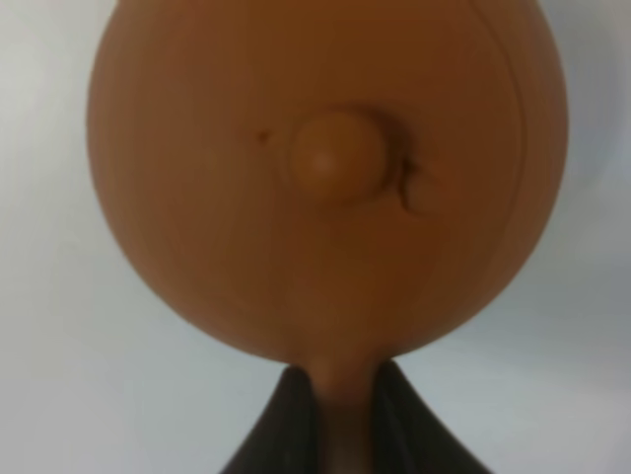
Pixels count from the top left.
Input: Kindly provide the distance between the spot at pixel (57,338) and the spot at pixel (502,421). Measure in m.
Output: 0.154
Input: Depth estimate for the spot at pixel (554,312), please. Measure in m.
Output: 0.199
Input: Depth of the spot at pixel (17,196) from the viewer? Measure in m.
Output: 0.186
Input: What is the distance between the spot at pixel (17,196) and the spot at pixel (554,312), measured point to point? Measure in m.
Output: 0.176
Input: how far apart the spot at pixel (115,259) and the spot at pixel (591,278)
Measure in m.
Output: 0.154
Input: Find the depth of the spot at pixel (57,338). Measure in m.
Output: 0.199
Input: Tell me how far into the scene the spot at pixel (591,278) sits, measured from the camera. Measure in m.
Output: 0.195
